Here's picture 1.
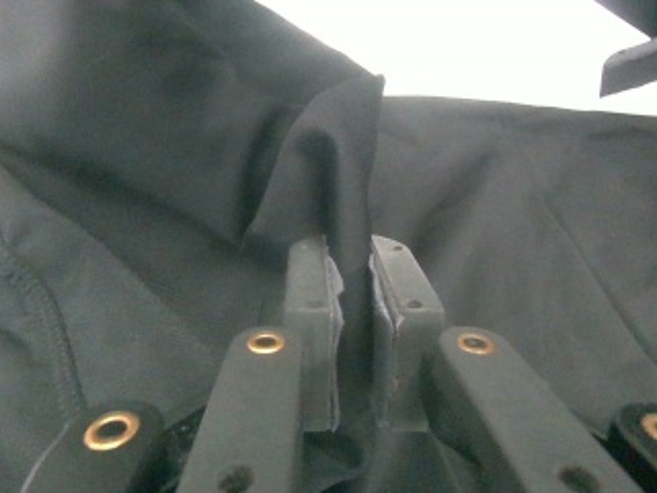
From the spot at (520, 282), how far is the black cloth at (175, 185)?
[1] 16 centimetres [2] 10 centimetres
1
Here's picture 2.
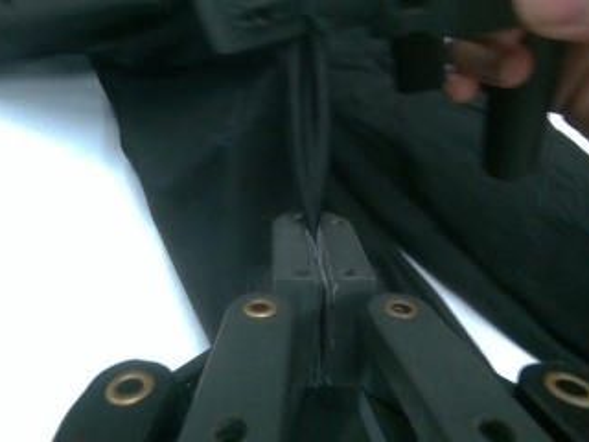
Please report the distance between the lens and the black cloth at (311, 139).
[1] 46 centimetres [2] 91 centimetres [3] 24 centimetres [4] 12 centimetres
4
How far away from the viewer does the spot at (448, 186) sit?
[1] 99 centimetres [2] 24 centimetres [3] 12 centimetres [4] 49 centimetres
2
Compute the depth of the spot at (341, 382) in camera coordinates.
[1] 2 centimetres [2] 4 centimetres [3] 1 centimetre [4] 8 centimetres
4
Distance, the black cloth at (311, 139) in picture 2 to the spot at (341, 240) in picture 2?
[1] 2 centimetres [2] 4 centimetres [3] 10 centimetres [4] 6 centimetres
2
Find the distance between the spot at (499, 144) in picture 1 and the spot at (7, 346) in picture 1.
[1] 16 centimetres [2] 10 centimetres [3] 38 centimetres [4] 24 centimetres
4
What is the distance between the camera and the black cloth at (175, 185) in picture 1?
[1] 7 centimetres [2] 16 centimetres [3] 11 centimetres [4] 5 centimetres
2
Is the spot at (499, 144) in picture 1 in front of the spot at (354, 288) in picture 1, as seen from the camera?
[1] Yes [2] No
2
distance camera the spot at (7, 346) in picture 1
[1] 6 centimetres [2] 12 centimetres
2
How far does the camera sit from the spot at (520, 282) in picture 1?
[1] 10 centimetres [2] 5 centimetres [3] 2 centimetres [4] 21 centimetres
4
